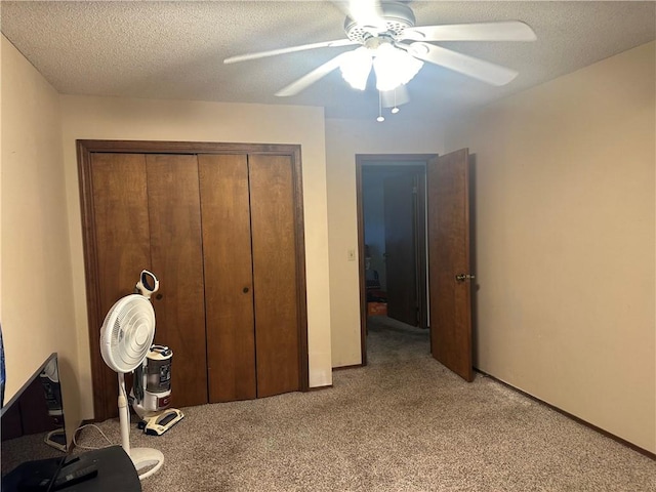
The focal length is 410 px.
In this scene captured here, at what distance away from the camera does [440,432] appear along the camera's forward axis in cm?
258

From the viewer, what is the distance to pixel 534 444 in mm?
2406

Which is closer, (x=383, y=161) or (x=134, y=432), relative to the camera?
(x=134, y=432)

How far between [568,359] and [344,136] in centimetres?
241

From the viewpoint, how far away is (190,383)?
303cm

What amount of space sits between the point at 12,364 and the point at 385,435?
78.7 inches

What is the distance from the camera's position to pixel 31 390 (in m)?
1.22

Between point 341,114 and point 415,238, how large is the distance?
1907 millimetres

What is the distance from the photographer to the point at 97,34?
1.85 metres

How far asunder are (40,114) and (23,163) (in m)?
0.45

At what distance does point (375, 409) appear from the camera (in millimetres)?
2918

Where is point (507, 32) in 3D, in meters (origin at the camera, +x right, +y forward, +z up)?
(0.65, 1.50, 0.78)

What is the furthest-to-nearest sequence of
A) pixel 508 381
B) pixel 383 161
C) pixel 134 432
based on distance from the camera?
pixel 383 161
pixel 508 381
pixel 134 432

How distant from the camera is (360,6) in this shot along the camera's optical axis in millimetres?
1473

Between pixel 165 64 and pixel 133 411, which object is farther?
pixel 133 411

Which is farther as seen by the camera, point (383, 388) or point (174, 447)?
point (383, 388)

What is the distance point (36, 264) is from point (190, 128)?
4.35 feet

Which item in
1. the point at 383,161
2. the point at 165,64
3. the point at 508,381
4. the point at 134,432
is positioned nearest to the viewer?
the point at 165,64

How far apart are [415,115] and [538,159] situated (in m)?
1.15

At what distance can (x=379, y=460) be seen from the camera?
2.30 m

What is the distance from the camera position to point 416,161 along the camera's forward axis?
3883 mm

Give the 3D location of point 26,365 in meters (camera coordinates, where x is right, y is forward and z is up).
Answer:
(-1.40, 1.92, -0.55)

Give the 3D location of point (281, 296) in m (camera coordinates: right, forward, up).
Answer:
(-0.36, 3.17, -0.39)
